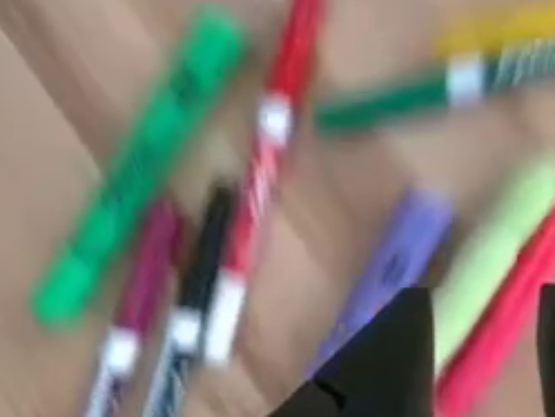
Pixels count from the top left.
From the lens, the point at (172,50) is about 269 millimetres away.
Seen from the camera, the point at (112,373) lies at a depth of 262 millimetres.
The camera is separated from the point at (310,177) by 251 millimetres.
